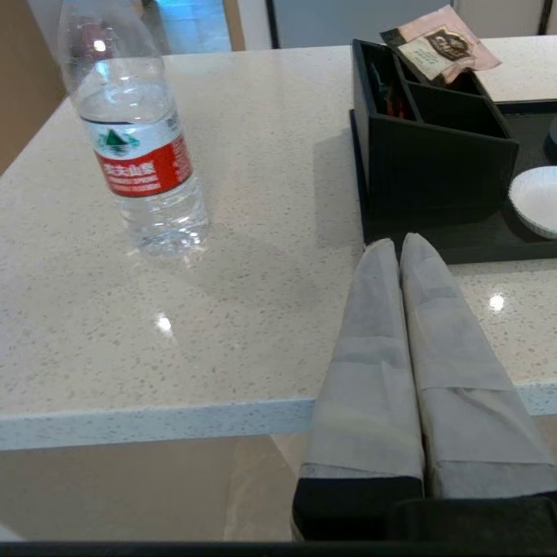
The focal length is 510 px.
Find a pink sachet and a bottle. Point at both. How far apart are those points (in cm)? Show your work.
Pink sachet: pixel (435, 43), depth ≈ 50.5 cm
Bottle: pixel (112, 66), depth ≈ 30.7 cm
Gap in the image plane ≈ 25.5 cm
Depth gap = 50.5 - 30.7 = 19.8 cm
Total distance = sqrt(gap in the image plane^2 + depth gap^2) = sqrt(25.5^2 + 19.8^2) = 32.3 cm
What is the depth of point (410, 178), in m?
0.410
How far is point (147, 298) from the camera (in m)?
0.378
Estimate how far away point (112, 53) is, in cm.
30.4
